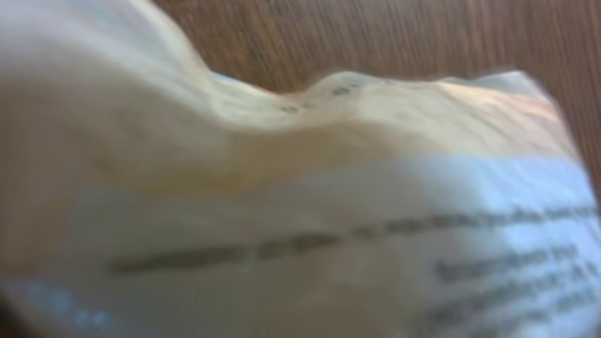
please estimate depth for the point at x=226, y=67 85mm
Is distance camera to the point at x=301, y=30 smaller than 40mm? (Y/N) N
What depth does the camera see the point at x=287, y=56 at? 86mm
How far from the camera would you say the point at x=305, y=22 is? 84mm
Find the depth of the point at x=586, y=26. 94mm
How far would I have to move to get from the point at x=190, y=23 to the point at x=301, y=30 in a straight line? 30mm
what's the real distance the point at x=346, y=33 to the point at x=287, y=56 18mm
